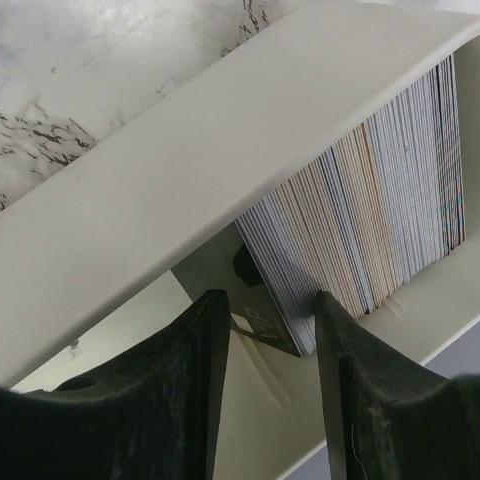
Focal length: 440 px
### does the gripper need to shift right to line up with the cards @ (379, 200)
Write 1 for yes and 0 for no.
1

### What distance separates the black card @ (269, 318) from the camera (cm)?
15.4cm

### Is the tray @ (159, 200) sitting left or right of the fingertips?
Left

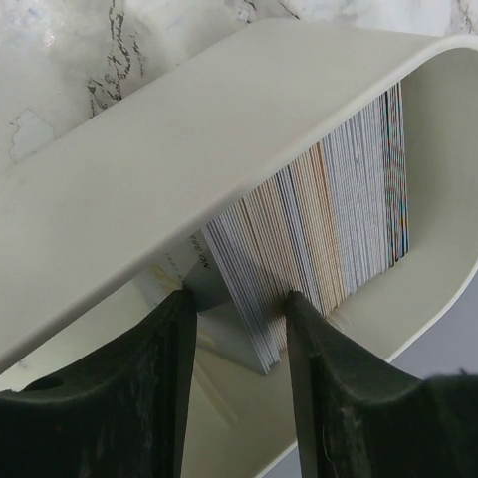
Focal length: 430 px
### does the gripper need to shift right to line up with the white tray @ (129, 179)
Write 1 for yes and 0 for no.
0

### What distance separates the credit cards @ (329, 234) from the camera (cm)?
13.8cm

### Is the credit cards @ (329, 234) sitting left or right of the fingertips?
Right

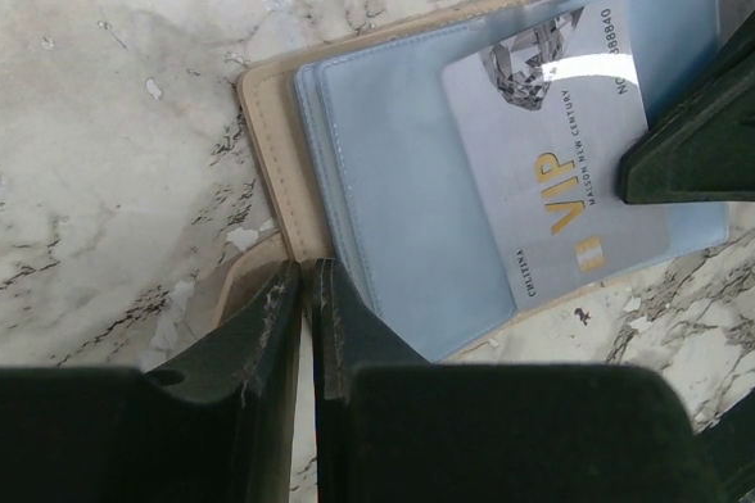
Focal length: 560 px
### does the gripper need to shift right to line up with the silvery credit card @ (557, 150)
Write 1 for yes and 0 for no.
1

### What distance separates the silvery credit card @ (557, 150) from the camera (cm)?
16.5cm

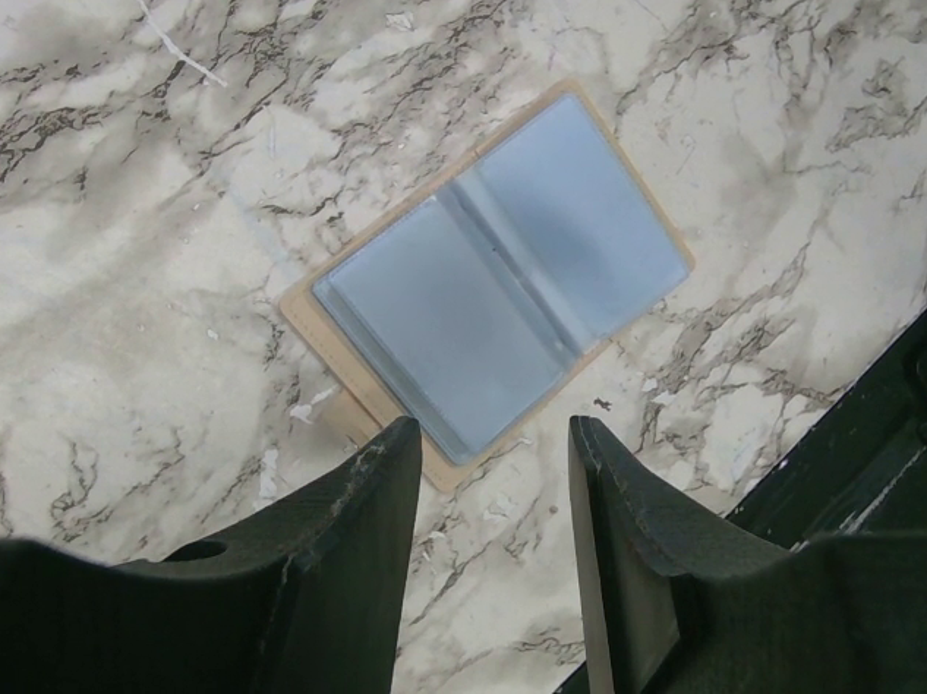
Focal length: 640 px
### What distance separates the open card holder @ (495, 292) from the camera (cm)?
26.2cm

